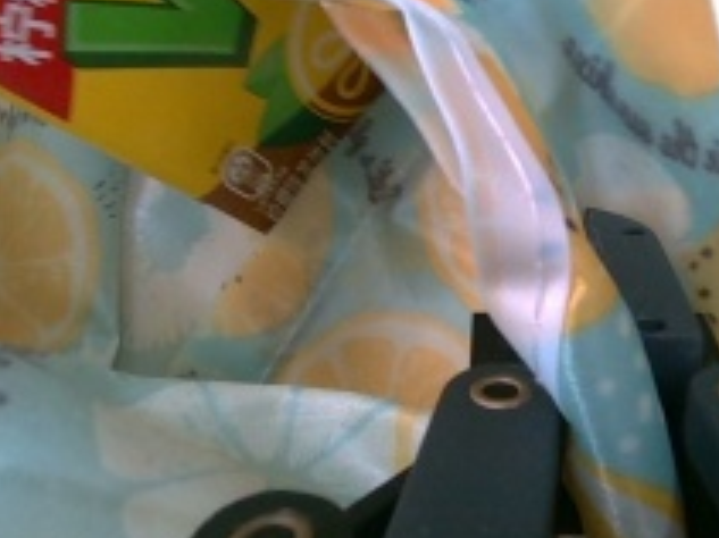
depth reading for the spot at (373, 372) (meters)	0.122
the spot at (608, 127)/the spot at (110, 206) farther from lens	spot at (110, 206)
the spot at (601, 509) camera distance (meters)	0.070
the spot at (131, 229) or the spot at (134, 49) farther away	spot at (131, 229)
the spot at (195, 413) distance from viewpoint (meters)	0.112
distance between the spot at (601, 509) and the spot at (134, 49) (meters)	0.086
